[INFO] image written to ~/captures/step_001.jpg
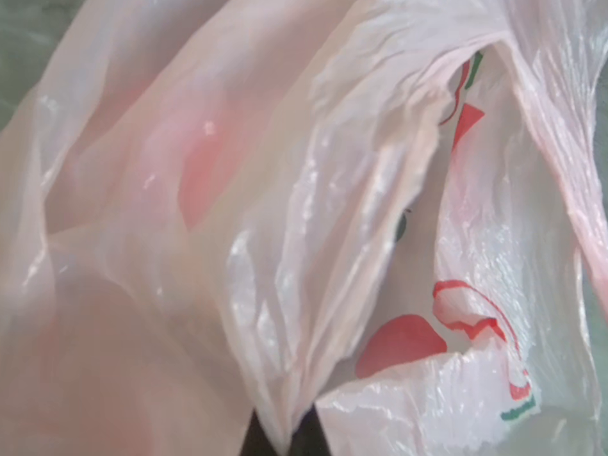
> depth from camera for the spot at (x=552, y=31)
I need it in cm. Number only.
15.9
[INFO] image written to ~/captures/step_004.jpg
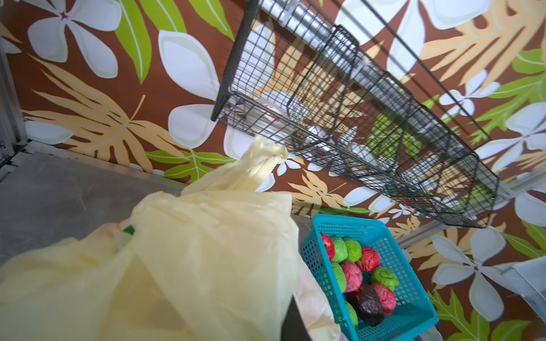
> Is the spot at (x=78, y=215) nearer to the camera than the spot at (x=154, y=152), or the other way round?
spot at (x=78, y=215)
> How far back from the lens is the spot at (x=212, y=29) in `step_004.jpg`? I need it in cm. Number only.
27.0
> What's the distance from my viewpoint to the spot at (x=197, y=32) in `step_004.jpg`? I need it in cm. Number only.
27.1
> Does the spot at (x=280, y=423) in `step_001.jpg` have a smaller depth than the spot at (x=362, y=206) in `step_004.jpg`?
yes
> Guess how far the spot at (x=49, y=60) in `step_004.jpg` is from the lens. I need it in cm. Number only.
27.8
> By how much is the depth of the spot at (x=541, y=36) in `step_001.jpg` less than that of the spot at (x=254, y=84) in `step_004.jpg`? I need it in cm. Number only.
16.7
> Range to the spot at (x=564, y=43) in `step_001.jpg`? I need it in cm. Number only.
16.2
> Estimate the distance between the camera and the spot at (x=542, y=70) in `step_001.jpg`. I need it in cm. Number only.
16.1
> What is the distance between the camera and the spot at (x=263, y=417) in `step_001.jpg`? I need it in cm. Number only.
8.3
